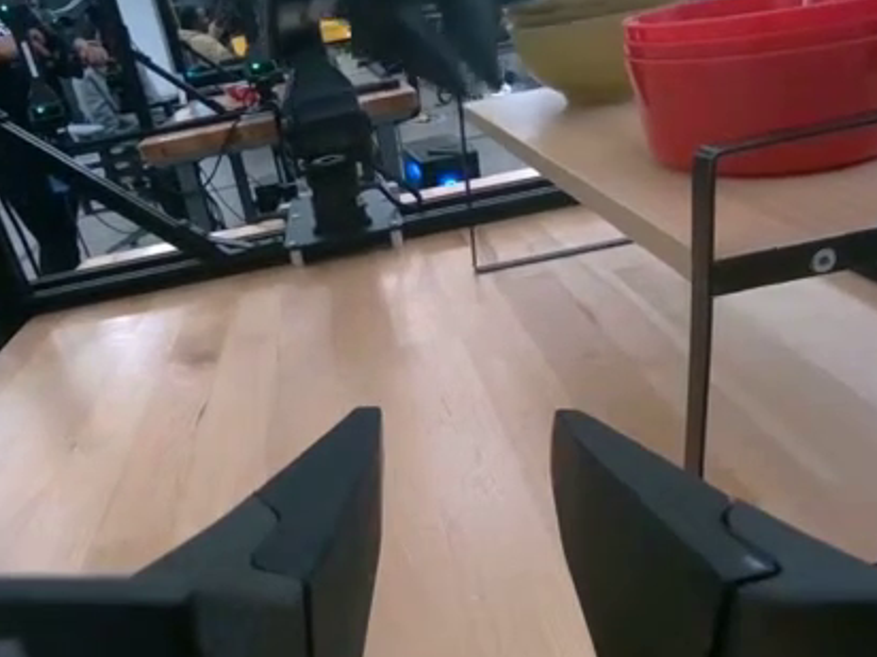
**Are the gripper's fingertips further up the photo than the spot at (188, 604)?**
yes

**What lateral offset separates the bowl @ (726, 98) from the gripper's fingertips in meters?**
0.104 meters to the right

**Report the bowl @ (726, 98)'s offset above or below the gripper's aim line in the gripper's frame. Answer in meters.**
0.051 meters up

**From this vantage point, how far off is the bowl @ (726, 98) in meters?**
0.245 meters

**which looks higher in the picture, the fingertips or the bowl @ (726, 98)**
the bowl @ (726, 98)

